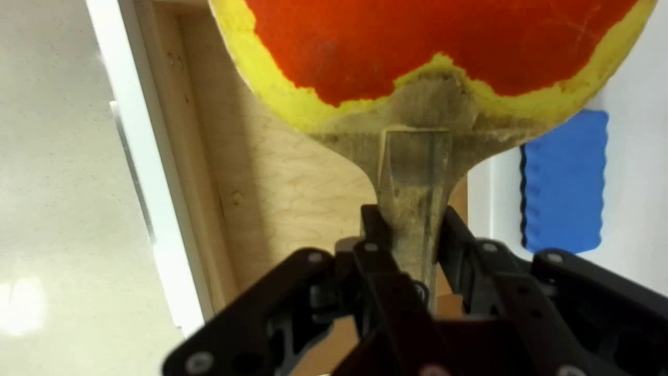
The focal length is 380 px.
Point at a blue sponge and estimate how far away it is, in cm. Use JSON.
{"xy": [567, 182], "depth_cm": 27.3}
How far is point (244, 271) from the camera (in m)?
0.445
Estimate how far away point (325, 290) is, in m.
0.117
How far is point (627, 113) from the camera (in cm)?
28.3
